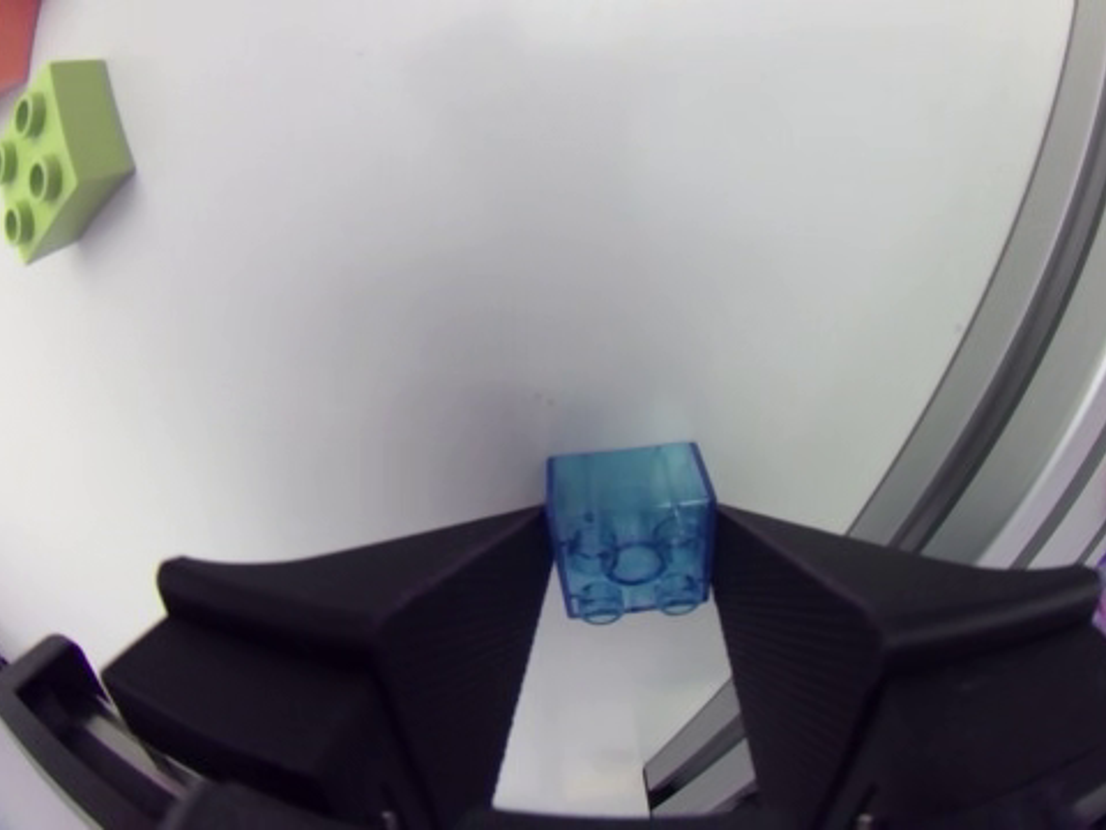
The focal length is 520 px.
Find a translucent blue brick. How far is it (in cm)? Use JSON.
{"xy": [632, 499], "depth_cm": 9.7}
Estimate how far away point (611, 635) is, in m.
0.138
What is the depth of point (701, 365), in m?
0.102
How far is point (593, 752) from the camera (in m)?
0.179
